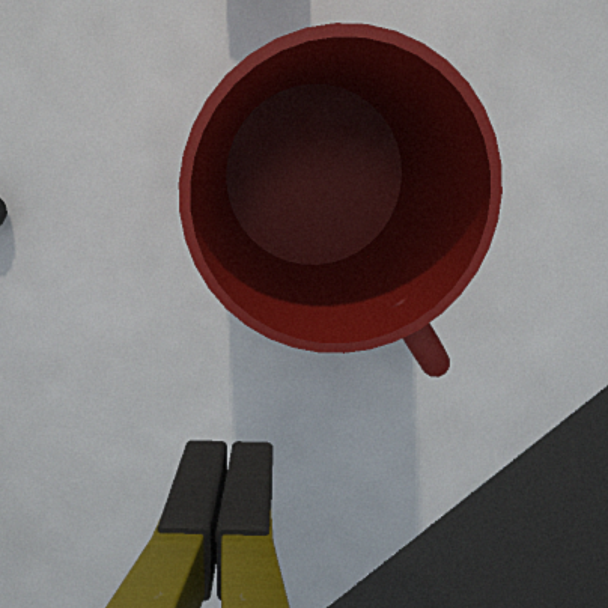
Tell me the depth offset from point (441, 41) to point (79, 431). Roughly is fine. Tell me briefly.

It's 4 centimetres farther away.

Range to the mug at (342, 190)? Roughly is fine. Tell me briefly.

Around 25 centimetres.

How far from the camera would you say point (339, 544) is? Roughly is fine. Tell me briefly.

Close to 31 centimetres.

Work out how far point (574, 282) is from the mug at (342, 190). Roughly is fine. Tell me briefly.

Around 12 centimetres, point to point.

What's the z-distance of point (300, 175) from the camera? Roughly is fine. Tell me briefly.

Its depth is about 25 centimetres.

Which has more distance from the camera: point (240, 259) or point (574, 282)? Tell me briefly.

Point (574, 282) is farther.

